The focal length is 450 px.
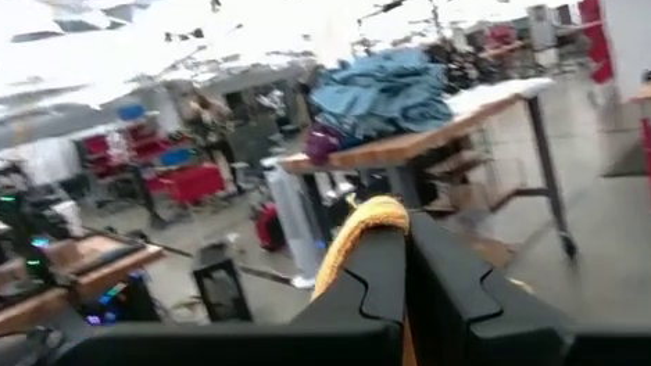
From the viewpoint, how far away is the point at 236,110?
5338 millimetres

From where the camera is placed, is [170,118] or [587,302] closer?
[587,302]

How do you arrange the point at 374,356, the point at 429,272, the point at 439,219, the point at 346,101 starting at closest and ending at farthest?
the point at 374,356
the point at 429,272
the point at 346,101
the point at 439,219

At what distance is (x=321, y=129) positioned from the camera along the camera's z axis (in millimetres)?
1870

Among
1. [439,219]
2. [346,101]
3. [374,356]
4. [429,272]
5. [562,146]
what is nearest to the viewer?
[374,356]

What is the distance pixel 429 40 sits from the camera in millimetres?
4050

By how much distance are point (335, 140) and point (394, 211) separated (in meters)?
1.722

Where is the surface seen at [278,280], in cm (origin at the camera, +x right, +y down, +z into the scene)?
(-32.8, 69.7, 328.5)

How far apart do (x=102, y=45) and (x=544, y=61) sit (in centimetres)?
494.6

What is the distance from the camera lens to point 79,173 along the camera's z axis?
5.198 m

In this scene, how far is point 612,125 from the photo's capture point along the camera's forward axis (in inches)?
173.31

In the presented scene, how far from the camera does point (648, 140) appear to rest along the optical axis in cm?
245.5

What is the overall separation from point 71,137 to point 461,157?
4.394 metres

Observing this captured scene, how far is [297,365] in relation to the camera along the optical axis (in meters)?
0.035

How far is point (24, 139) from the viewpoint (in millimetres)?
5003

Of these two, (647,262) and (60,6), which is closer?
(647,262)

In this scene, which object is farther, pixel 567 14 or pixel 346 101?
pixel 567 14

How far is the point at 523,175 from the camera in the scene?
2778 mm

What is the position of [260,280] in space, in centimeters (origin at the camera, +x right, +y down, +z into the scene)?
(-46.9, 71.5, 337.7)

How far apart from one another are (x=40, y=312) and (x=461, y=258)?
1.905 metres

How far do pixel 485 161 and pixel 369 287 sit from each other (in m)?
2.706

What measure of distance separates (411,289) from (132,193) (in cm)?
582.0

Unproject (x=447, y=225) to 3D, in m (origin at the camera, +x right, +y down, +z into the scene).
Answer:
(0.614, 0.210, 2.215)
